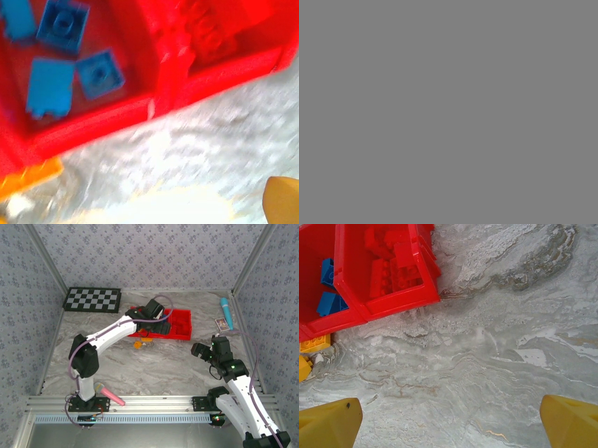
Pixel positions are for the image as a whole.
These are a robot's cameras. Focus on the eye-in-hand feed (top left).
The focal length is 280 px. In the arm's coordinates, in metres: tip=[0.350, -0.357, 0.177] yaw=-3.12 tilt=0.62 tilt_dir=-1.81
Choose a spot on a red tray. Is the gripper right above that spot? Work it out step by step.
Red tray: at (96, 122)
Going straight down, the gripper lands at: (93, 156)
Offset right in the picture ~ -0.001 m
Offset up in the picture ~ 0.028 m
Picture right, in the arm's axes = (cos(yaw), sin(yaw)) = (cos(-3.12), sin(-3.12)) = (-1.000, -0.022)
Picture up, in the arm's axes = (-sin(yaw), cos(yaw)) = (0.022, -1.000)
Move = offset right * picture right + offset up * picture up = -0.001 * (-1.000, -0.022) + 0.028 * (0.022, -1.000) = (0.002, -0.028) m
Target = tip + move = (0.350, -0.357) + (0.002, -0.028) = (0.352, -0.385) m
Distance to move = sqrt(0.002**2 + (-0.028)**2) = 0.028 m
Lined up (within 0.02 m)? 0.028 >= 0.02, so no
